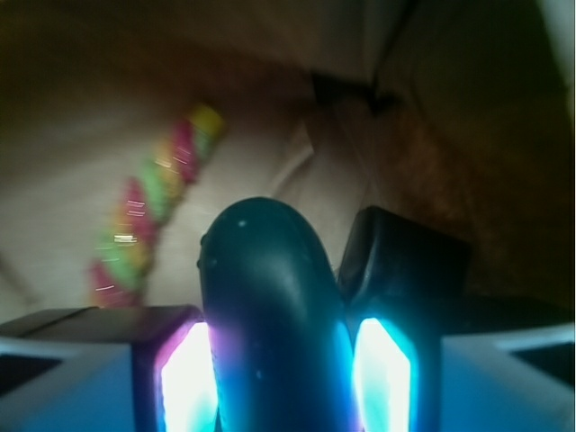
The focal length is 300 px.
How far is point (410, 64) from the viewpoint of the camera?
0.233ft

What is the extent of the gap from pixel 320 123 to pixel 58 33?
10.6cm

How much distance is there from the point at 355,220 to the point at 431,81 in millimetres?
77

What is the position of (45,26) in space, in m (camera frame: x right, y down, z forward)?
(-0.067, -0.056, 0.077)

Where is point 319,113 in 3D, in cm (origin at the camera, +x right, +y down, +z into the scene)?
(2.1, -5.0, 14.0)

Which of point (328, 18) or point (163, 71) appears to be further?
point (163, 71)

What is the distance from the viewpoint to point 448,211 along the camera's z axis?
13.0 centimetres

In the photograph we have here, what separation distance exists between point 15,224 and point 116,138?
53mm

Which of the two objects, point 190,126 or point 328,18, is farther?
point 190,126

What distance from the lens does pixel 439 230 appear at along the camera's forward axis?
0.136 meters

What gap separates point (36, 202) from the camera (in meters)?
0.112

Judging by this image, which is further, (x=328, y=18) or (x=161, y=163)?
(x=161, y=163)

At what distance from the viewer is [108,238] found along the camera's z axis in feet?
0.384

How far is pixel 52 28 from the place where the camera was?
3.11 inches

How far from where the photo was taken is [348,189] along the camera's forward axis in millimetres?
141

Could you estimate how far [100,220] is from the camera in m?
0.118

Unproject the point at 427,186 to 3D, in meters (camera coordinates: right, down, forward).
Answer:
(0.069, -0.015, 0.131)

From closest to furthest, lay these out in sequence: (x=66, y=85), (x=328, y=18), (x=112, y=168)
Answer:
(x=328, y=18) → (x=66, y=85) → (x=112, y=168)

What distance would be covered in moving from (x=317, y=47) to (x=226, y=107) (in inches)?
2.56

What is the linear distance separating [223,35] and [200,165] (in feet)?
0.187

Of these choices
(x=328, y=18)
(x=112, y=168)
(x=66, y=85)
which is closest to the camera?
(x=328, y=18)

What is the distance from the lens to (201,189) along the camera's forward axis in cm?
12.9

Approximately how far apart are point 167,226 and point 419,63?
105mm
